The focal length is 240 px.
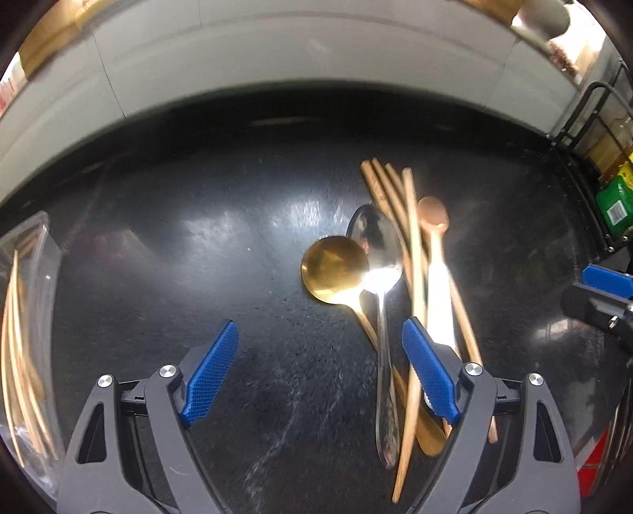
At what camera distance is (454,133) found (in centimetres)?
24.5

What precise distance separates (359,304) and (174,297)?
0.120 meters

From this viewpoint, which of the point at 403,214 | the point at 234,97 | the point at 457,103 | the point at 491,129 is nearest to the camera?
the point at 403,214

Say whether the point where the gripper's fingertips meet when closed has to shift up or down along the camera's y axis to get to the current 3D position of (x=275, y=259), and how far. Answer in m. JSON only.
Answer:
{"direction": "up", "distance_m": 0.033}

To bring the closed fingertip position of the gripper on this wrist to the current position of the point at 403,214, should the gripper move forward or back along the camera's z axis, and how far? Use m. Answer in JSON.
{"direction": "forward", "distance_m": 0.040}

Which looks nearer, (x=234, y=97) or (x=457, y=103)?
(x=234, y=97)

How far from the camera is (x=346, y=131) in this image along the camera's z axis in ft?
0.724

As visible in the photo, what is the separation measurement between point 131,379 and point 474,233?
0.941 ft

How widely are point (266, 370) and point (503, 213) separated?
0.254 meters

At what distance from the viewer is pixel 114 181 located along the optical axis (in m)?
0.183

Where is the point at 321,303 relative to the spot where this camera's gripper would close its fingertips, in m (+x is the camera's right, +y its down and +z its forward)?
(0.003, -0.006, 0.015)

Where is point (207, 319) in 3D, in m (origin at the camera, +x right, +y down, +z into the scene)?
(-0.068, 0.039, 0.136)

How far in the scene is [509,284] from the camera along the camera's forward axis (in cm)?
15.9

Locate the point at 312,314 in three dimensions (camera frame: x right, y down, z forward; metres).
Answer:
(-0.003, 0.034, 0.143)

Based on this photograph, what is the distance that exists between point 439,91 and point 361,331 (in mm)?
279

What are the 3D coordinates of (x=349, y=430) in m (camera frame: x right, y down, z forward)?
(0.019, 0.100, 0.113)

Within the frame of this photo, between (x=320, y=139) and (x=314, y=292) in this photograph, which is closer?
(x=314, y=292)

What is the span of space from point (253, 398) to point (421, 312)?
0.110m

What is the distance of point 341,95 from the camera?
8.18 inches

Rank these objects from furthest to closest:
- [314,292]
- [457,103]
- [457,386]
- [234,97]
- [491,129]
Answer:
[491,129] → [457,103] → [234,97] → [314,292] → [457,386]

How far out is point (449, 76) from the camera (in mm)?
192

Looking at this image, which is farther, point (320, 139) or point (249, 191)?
point (320, 139)

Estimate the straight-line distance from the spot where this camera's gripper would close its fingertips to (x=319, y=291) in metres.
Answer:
0.018

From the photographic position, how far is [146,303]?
13.6cm

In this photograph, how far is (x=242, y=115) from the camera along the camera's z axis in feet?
0.688

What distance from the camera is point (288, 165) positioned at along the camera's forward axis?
19.4cm

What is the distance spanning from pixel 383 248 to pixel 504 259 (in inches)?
5.03
